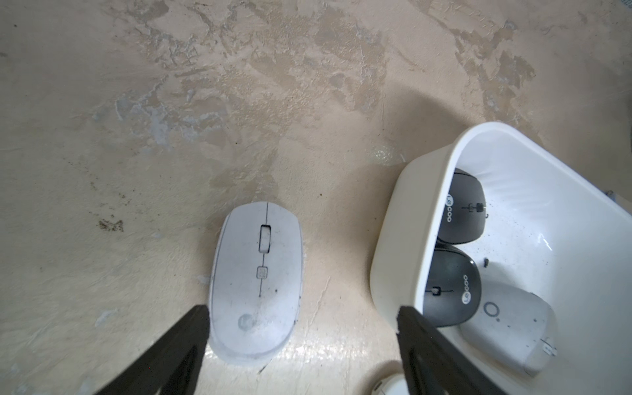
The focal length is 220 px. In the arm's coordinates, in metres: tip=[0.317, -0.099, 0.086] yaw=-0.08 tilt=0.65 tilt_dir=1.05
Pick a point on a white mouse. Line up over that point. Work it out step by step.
White mouse: at (257, 268)
Spot straight below the gripper: (285, 288)
Gap right in the picture ≈ -0.016 m
Gap up in the picture ≈ 0.012 m
Picture right, in the arm's axes = (cos(yaw), sin(yaw)) = (cos(-0.08), sin(-0.08)) = (0.997, -0.080)
Picture up, in the arm's axes = (-sin(yaw), cos(yaw)) = (0.080, 0.997)
Move = gap right * picture right + gap up * picture up = -0.016 * (0.997, -0.080) + 0.012 * (0.080, 0.997) = (-0.015, 0.013) m
Goal = tip + move = (0.317, -0.099) + (-0.015, 0.013) = (0.302, -0.086) m
Length of the move = sqrt((-0.015)^2 + 0.013^2) = 0.01985 m
Lined up already (within 0.02 m)? 0.01985 < 0.02, so yes
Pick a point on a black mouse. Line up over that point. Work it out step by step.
Black mouse: at (453, 284)
Spot straight below the gripper: (285, 288)
Gap right in the picture ≈ 0.128 m
Gap up in the picture ≈ -0.008 m
Picture right, in the arm's axes = (cos(yaw), sin(yaw)) = (cos(-0.08), sin(-0.08)) = (0.997, -0.080)
Picture up, in the arm's axes = (-sin(yaw), cos(yaw)) = (0.080, 0.997)
Move = gap right * picture right + gap up * picture up = 0.128 * (0.997, -0.080) + (-0.008) * (0.080, 0.997) = (0.127, -0.018) m
Goal = tip + move = (0.317, -0.099) + (0.127, -0.018) = (0.444, -0.117) m
Length of the move = sqrt(0.127^2 + (-0.018)^2) = 0.128 m
Lined up already (within 0.02 m)? 0.128 >= 0.02, so no
